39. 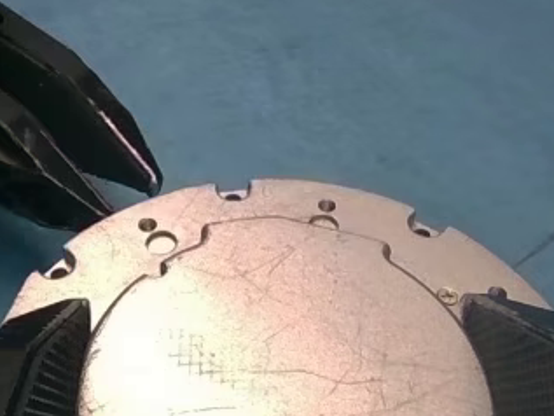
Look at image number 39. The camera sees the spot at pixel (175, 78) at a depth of 9.2 inches.
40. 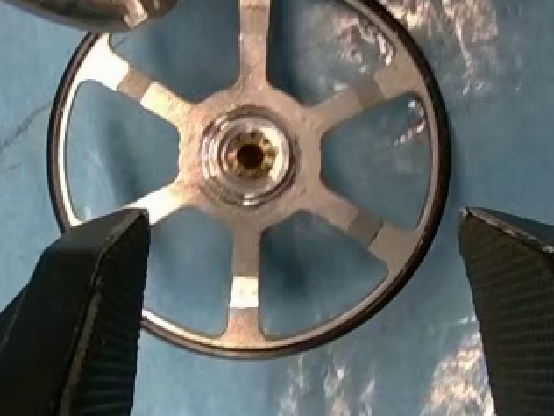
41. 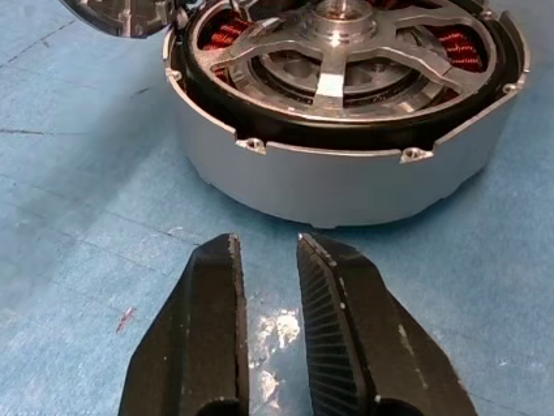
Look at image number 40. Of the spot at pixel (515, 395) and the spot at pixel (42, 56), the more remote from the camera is the spot at pixel (42, 56).
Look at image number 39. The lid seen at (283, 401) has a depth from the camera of 3.5 inches.
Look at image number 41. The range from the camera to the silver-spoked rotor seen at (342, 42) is 5.4 inches.
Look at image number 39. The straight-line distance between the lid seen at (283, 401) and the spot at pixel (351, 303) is 0.8 inches.
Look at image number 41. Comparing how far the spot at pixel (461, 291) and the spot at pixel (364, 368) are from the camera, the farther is the spot at pixel (461, 291).
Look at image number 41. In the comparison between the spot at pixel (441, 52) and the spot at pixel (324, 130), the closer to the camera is the spot at pixel (324, 130).
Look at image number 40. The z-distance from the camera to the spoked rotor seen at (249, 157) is 6.0 inches.
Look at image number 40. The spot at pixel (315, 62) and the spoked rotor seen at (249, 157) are 1.1 inches apart.
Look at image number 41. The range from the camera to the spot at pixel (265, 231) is 5.5 inches.
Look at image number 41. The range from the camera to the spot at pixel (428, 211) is 5.8 inches.
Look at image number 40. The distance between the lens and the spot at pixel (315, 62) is 6.3 inches.
